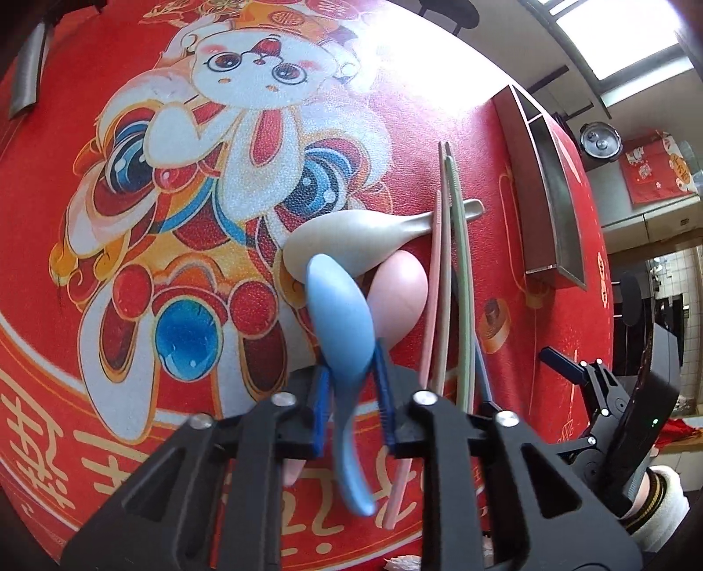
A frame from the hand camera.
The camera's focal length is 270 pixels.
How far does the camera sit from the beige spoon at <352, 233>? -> Close to 13.5 cm.
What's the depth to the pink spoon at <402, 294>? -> That's 14.3 cm.
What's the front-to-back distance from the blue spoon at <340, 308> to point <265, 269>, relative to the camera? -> My estimate is 2.5 cm.
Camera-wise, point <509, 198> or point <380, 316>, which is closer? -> Looks like point <380, 316>.
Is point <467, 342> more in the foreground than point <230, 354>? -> Nope
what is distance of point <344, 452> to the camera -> About 11.2 cm from the camera.
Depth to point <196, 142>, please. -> It's 12.4 cm away.
